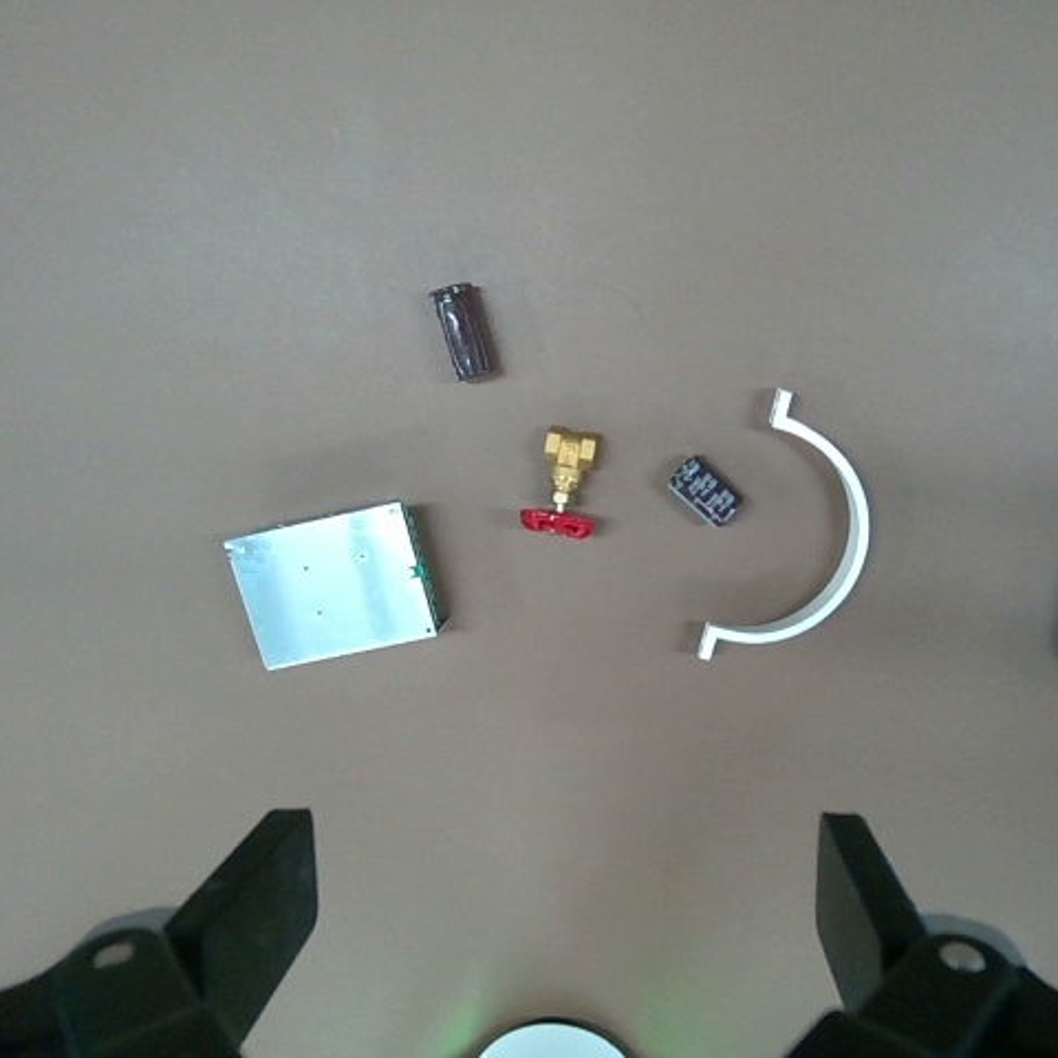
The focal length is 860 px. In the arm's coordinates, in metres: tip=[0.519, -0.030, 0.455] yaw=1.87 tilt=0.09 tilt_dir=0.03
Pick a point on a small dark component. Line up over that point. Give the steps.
Small dark component: at (697, 486)
Where the gripper would land: (621, 513)
Error right in the image: about 0.054 m
Error up in the image: about 0.021 m
Image right, in the arm's axes = (cos(yaw), sin(yaw)) = (cos(1.87), sin(1.87)) = (-0.295, 0.956)
Image up, in the arm's axes = (-sin(yaw), cos(yaw)) = (-0.956, -0.295)
Move = error right * image right + error up * image up = 0.054 * (-0.295, 0.956) + 0.021 * (-0.956, -0.295) = (-0.036, 0.045) m
Target = tip + move = (0.519, -0.030) + (-0.036, 0.045) = (0.483, 0.015) m
Length of the move = sqrt((-0.036)^2 + 0.045^2) = 0.058 m
Lined up to begin with (within 0.02 m)? 0.058 >= 0.02, so no
